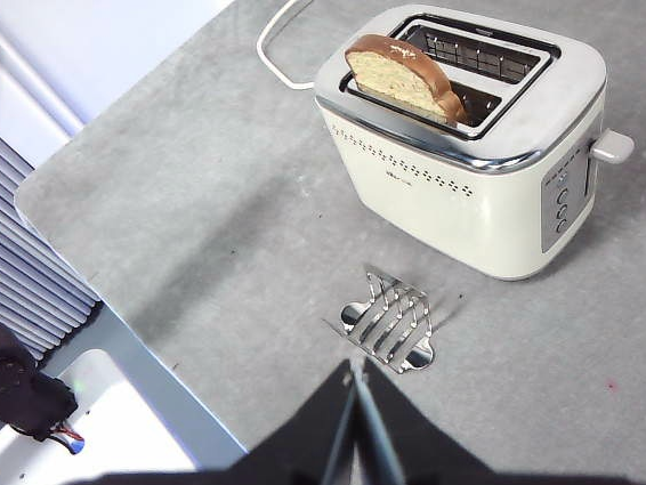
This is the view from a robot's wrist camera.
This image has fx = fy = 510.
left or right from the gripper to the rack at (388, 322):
Right.
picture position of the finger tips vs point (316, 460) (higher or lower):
Higher.
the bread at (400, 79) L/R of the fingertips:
Right.
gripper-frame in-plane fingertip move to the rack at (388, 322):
3.3 centimeters to the right, 17.1 centimeters down.
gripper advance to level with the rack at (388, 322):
37.7 centimeters.
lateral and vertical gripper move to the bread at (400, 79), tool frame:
3.4 centimeters to the right, 6.7 centimeters up.
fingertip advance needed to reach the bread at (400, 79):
33.5 centimeters.
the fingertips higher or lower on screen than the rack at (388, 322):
Lower.
